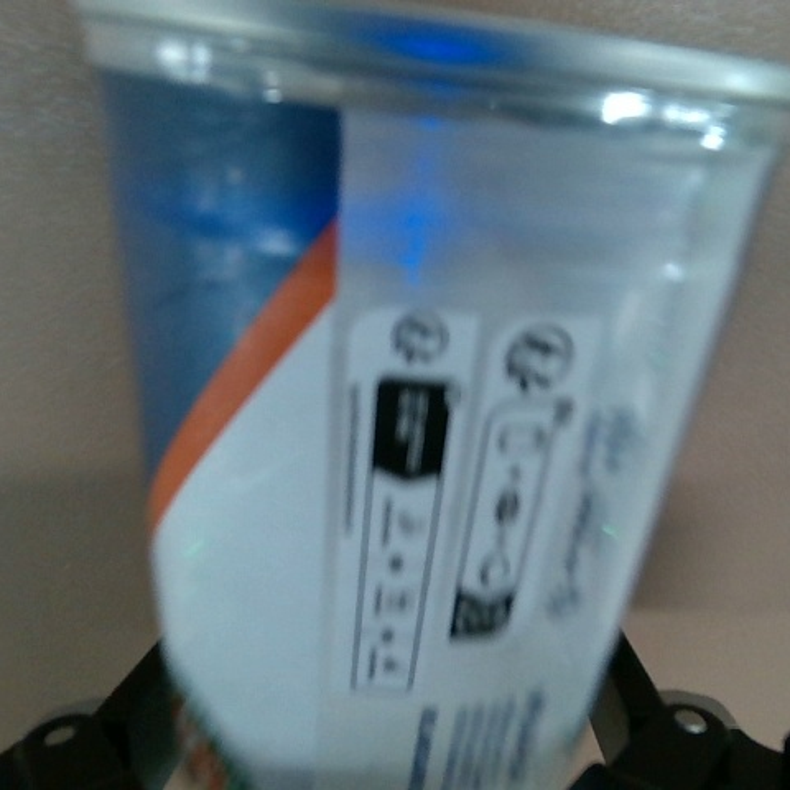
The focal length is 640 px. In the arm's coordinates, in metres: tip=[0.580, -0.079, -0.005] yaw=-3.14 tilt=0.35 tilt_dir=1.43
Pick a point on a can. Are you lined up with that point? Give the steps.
Can: pixel (451, 413)
Going straight down, the gripper lands at: (397, 624)
Error right in the image ≈ 0.015 m
Error up in the image ≈ 0.087 m
Image right, in the arm's axes = (cos(yaw), sin(yaw)) = (cos(-3.14), sin(-3.14)) = (-1.000, -0.002)
Image up, in the arm's axes = (-sin(yaw), cos(yaw)) = (0.002, -1.000)
Move = error right · image right + error up · image up = 0.015 · (-1.000, -0.002) + 0.087 · (0.002, -1.000) = (-0.015, -0.087) m
New position = tip + move = (0.580, -0.079) + (-0.015, -0.087) = (0.565, -0.166) m
Length of the move = √((-0.015)² + (-0.087)²) = 0.088 m
Lined up (within 0.02 m)? 0.088 ≥ 0.02, so no
